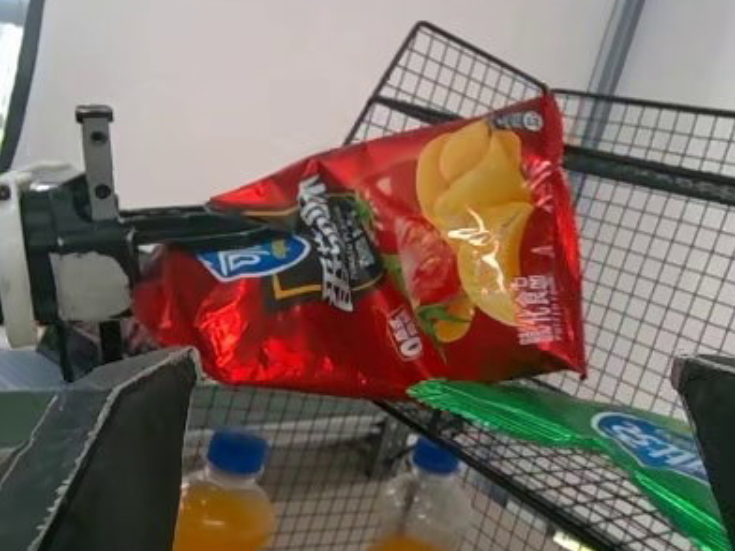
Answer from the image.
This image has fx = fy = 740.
1. Guess how far the point at [529, 250] is from the lens. In millimeters, please.
Approx. 273 millimeters
2. Need to know if the point at [396, 486] is further from the camera than the point at [494, 298]. True or false?
True
3. Can you tell how far the point at [53, 238] is from the camera (millimeters)?
Approx. 280 millimeters
4. What's the distance to the point at [55, 518] from the camera position (millimeters)?
Approx. 62 millimeters
5. how far away is the point at [546, 100] from the camera in this shot
In millimeters, please.
Approx. 299 millimeters
6. How far away does the point at [240, 325] sit from the point where this was shot (millimeters)?
Approx. 285 millimeters
